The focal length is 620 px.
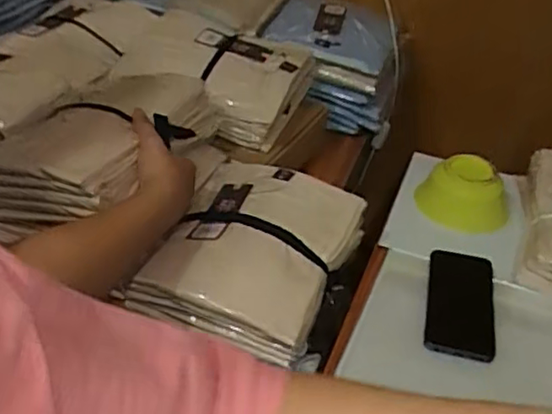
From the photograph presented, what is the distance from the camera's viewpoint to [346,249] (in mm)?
786

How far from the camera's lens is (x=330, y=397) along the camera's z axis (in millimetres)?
347

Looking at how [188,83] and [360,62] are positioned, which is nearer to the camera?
[188,83]

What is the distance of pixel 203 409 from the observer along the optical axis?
1.061 ft

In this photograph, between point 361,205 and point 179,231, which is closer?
point 179,231

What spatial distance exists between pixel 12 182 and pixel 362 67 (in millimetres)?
617

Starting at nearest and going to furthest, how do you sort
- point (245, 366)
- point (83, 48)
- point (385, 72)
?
1. point (245, 366)
2. point (83, 48)
3. point (385, 72)

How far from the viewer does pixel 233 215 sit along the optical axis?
0.746m

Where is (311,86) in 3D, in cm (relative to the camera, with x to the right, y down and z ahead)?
(5.9, -20.1, 103.4)

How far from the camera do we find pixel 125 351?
0.306 meters

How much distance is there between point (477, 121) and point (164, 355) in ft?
3.263

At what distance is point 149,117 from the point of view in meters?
0.744

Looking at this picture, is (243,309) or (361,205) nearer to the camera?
(243,309)

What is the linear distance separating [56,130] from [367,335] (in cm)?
45.6

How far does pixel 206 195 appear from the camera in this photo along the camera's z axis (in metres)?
0.836

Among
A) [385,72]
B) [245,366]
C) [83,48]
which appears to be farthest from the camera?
[385,72]

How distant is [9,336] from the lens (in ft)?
0.755

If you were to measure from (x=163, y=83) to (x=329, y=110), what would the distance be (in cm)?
36.1

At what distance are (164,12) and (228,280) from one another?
1.754ft

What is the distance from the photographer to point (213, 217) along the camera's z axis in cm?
75.9

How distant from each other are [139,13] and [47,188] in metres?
0.459

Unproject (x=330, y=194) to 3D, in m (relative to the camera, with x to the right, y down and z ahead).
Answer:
(0.070, -0.016, 0.799)

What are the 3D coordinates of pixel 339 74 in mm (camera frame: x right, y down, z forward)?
(105, -220, 1033)
